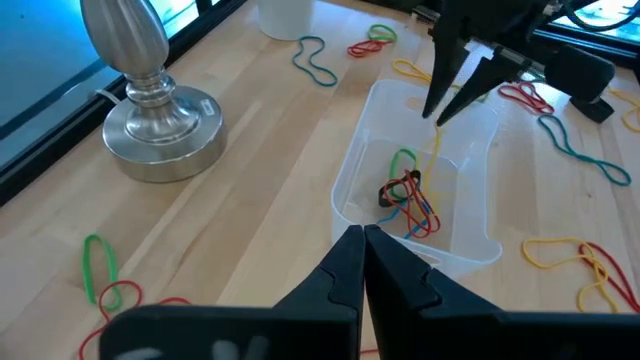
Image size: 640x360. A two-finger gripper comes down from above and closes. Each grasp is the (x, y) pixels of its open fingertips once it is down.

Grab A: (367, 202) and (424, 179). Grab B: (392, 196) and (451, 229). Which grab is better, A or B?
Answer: A

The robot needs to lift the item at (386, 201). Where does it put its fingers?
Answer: [[381, 214], [431, 189]]

